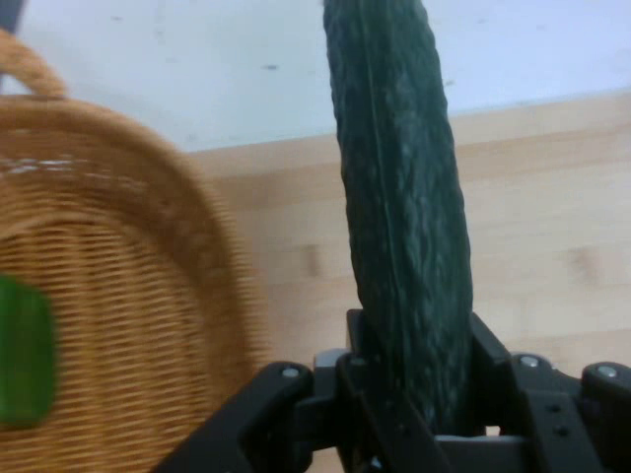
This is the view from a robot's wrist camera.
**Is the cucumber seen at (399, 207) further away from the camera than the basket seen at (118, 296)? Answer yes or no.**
No

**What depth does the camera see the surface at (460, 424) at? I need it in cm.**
14.3 centimeters

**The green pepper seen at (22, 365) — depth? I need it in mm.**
306 millimeters

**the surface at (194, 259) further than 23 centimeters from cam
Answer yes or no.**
Yes

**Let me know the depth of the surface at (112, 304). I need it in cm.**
34.9 centimeters

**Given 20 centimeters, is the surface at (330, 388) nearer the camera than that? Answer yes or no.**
Yes

